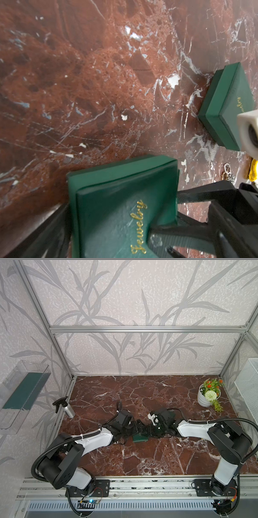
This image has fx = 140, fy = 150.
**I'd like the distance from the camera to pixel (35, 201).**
0.103 meters.

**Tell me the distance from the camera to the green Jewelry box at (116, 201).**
0.094 meters.

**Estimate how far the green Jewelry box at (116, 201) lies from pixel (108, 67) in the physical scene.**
0.096 meters.

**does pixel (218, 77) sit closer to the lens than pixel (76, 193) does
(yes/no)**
No.

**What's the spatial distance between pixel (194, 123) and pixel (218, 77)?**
0.072 meters.

